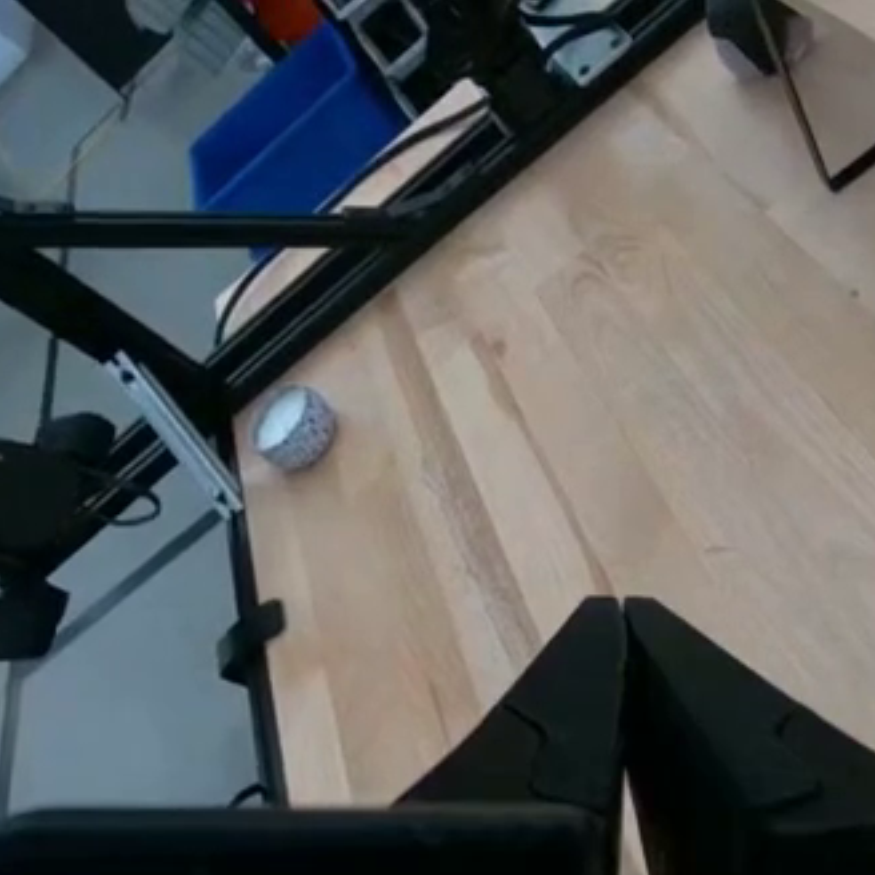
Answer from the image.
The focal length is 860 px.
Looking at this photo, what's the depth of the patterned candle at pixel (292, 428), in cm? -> 62.8 cm
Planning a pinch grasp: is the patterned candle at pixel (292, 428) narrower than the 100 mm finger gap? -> yes
